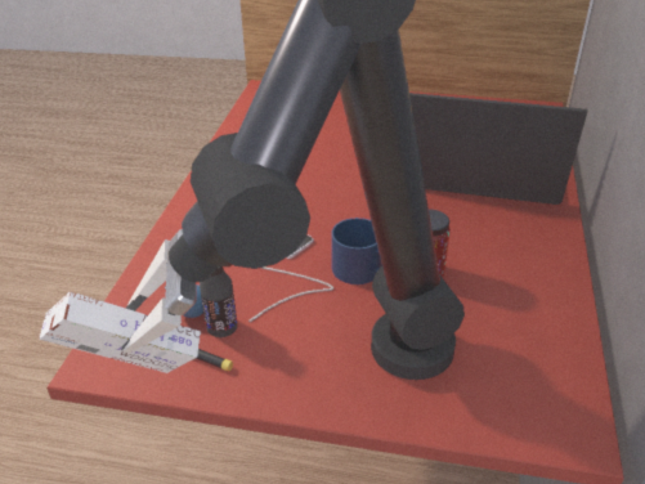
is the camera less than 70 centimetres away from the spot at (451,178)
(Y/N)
N

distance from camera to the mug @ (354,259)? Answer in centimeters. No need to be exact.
From the viewpoint of this photo, the mug @ (354,259) is 117 centimetres away.

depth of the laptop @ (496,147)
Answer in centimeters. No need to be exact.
In camera coordinates, the laptop @ (496,147) has a depth of 132 centimetres.

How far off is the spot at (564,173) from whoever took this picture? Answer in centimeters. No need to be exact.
The spot at (564,173) lies at roughly 133 centimetres from the camera.

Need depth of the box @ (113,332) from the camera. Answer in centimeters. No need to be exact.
The box @ (113,332) has a depth from the camera of 81 centimetres.

